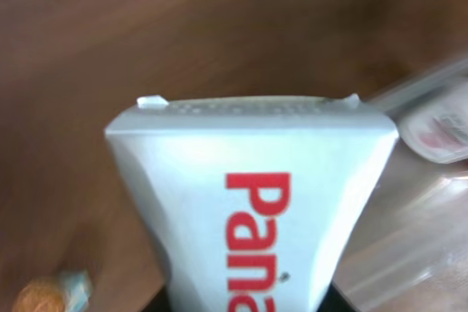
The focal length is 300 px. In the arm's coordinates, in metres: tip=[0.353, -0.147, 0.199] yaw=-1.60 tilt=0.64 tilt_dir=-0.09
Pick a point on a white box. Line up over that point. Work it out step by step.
White box: at (251, 199)
Where the gripper would land: (249, 267)
Gap right in the image ≈ -0.002 m
Gap up in the image ≈ 0.019 m
Image right, in the arm's axes = (cos(yaw), sin(yaw)) = (cos(-1.60), sin(-1.60)) = (-0.029, -1.000)
Image up, in the arm's axes = (-sin(yaw), cos(yaw)) = (1.000, -0.029)
Move = gap right × image right + gap up × image up = -0.002 × (-0.029, -1.000) + 0.019 × (1.000, -0.029) = (0.019, 0.001) m
New position = tip + move = (0.353, -0.147) + (0.019, 0.001) = (0.372, -0.146) m
Length of the move = √(0.019² + 0.001²) = 0.019 m
Lined up already (within 0.02 m)? 0.019 < 0.02, so yes
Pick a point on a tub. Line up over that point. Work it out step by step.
Tub: at (451, 225)
Where the gripper would land: (249, 267)
Gap right in the image ≈ 0.229 m
Gap up in the image ≈ 0.009 m
Image right, in the arm's axes = (cos(yaw), sin(yaw)) = (cos(-1.60), sin(-1.60)) = (-0.029, -1.000)
Image up, in the arm's axes = (-sin(yaw), cos(yaw)) = (1.000, -0.029)
Move = gap right × image right + gap up × image up = 0.229 × (-0.029, -1.000) + 0.009 × (1.000, -0.029) = (0.002, -0.229) m
New position = tip + move = (0.353, -0.147) + (0.002, -0.229) = (0.355, -0.376) m
Length of the move = √(0.002² + (-0.229)²) = 0.229 m
Lined up already (within 0.02 m)? 0.229 ≥ 0.02, so no
